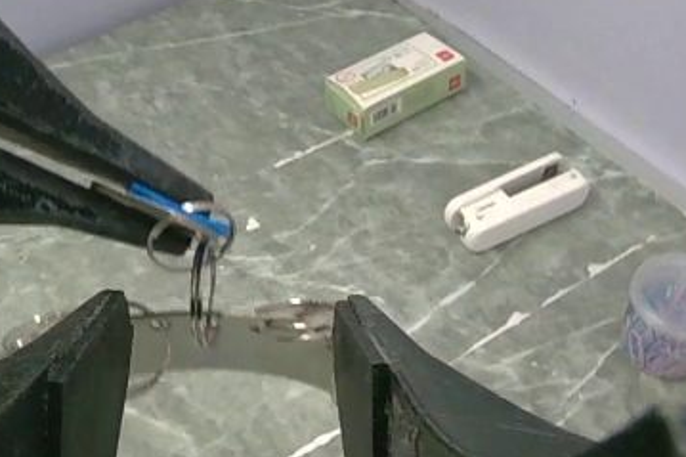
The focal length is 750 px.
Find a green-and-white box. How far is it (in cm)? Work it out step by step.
Location: (419, 71)
Opposite edges: (335, 113), (458, 52)
Apparent size = √((458 − 335)² + (113 − 52)²) = 137 px
True size ≈ 12.0 cm
Depth = focal length × true size ÷ apparent size = 750 × 12.0 ÷ 137 = 65.7 cm
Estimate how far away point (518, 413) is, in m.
0.09
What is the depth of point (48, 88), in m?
0.13
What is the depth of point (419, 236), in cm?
56.6
